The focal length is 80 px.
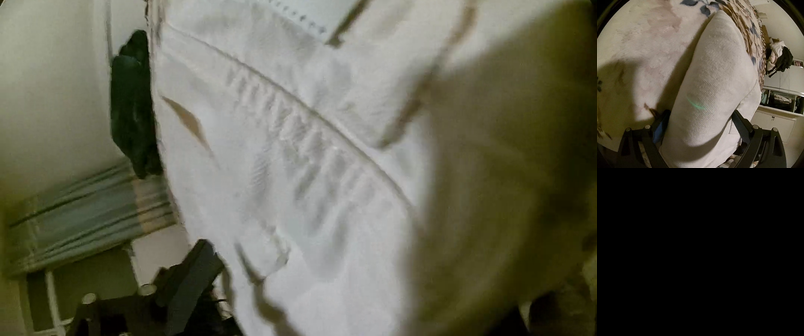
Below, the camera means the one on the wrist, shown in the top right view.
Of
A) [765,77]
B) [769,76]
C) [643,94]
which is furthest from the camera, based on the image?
[765,77]

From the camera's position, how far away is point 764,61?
1.097 feet

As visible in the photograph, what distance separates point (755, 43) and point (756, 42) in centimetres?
3.7

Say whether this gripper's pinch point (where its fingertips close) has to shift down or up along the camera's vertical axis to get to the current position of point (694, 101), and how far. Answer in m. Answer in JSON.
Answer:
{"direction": "up", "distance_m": 0.023}

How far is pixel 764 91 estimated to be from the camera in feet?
5.622

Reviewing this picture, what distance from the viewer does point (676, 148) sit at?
7.1 cm

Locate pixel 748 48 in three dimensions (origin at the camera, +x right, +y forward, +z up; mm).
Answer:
(123, 161, 105)

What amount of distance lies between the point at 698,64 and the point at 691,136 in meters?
0.074

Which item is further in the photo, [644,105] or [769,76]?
[769,76]

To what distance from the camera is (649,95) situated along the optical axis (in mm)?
74

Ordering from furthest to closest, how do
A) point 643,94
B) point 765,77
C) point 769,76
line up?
point 765,77 → point 769,76 → point 643,94

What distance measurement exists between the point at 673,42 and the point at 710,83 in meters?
0.059

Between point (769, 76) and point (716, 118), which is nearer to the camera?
point (716, 118)

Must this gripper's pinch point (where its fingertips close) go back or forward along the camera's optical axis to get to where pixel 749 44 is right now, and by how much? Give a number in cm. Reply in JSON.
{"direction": "forward", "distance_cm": 3.3}

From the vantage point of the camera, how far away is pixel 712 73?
73 mm

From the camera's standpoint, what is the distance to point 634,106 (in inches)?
2.59

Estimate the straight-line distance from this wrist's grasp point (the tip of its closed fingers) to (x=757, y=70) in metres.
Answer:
0.258

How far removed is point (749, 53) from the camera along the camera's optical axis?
16.9 centimetres

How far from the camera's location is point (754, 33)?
0.209 m

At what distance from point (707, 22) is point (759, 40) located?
0.368 metres

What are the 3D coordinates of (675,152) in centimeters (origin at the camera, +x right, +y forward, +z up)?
(-3.3, 7.1, -8.2)

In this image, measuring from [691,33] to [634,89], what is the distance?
0.089m

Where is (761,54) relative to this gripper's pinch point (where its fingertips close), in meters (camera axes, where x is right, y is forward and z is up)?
(0.289, 0.142, 0.198)

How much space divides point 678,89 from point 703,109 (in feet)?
0.137

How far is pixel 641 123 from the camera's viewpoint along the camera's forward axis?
7.3 centimetres

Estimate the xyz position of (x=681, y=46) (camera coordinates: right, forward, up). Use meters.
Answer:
(-0.022, 0.077, 0.045)
